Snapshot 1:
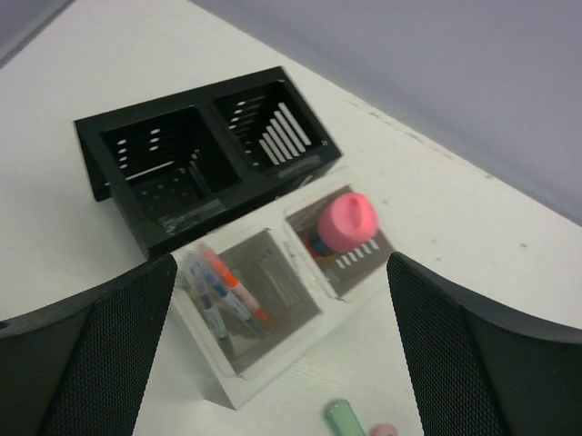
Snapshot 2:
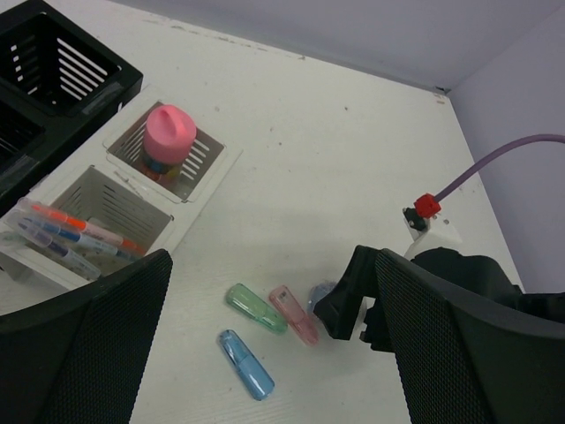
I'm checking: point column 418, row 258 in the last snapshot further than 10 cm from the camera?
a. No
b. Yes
b.
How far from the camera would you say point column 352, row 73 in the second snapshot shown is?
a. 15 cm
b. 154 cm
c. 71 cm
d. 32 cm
c.
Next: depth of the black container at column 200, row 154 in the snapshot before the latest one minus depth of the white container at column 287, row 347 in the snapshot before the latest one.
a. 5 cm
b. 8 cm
b.
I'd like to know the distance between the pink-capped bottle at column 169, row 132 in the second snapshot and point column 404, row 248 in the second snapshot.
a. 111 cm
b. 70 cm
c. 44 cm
c.
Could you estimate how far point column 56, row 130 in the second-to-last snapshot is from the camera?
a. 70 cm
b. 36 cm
b.
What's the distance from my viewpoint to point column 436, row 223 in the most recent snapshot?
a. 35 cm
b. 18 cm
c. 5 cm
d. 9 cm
a.
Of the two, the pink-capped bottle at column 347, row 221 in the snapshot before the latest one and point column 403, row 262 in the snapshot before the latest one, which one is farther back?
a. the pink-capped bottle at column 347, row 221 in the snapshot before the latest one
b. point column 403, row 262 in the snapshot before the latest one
a.
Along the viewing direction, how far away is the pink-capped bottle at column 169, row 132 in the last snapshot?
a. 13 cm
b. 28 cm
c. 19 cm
b.
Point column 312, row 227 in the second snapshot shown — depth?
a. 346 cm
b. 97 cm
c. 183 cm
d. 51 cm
d.
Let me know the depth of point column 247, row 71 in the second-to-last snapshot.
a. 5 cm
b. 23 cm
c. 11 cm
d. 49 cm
d.
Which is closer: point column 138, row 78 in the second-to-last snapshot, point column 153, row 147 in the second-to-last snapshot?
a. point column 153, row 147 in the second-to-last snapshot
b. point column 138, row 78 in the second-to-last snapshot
a.
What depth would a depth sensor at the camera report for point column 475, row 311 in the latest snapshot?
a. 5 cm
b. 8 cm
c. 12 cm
b.
